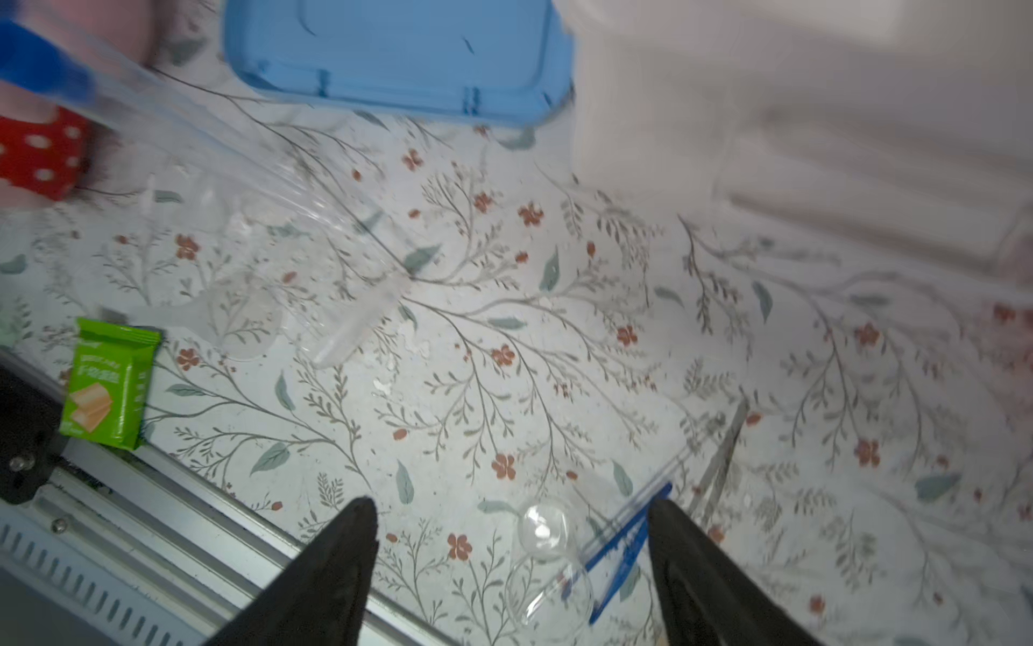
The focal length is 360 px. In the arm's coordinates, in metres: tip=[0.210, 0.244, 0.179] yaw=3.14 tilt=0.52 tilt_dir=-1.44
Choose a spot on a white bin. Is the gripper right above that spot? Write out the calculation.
White bin: at (686, 102)
Spot straight below the gripper: (527, 402)
Offset right in the picture ≈ 0.055 m
Offset up in the picture ≈ 0.113 m
Picture right, in the arm's axes = (cos(yaw), sin(yaw)) = (cos(3.14), sin(3.14)) = (-1.000, 0.002)
Picture up, in the arm's axes = (-sin(yaw), cos(yaw)) = (-0.002, -1.000)
Move = offset right * picture right + offset up * picture up = 0.055 * (-1.000, 0.002) + 0.113 * (-0.002, -1.000) = (-0.055, -0.113) m
Goal = tip + move = (0.210, 0.244) + (-0.055, -0.113) = (0.155, 0.131) m
Length of the move = sqrt((-0.055)^2 + (-0.113)^2) = 0.126 m
Lined up (within 0.02 m)? 0.126 >= 0.02, so no
